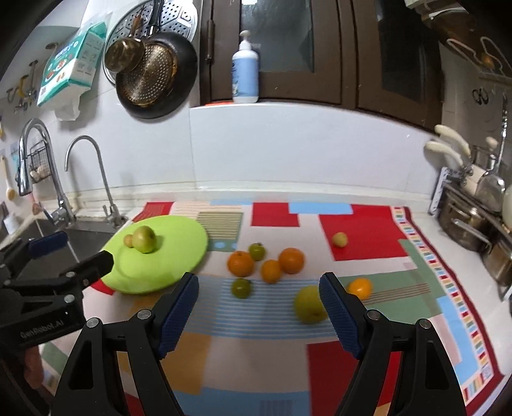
How much distance separates the camera from the small green fruit at (240, 286)?
around 0.253 m
How much distance separates the camera from the big yellow-green fruit at (308, 307)?
around 0.207 m
Does the small green fruit at (240, 286) measure less than 0.07 m from side to side? Return a boolean.
true
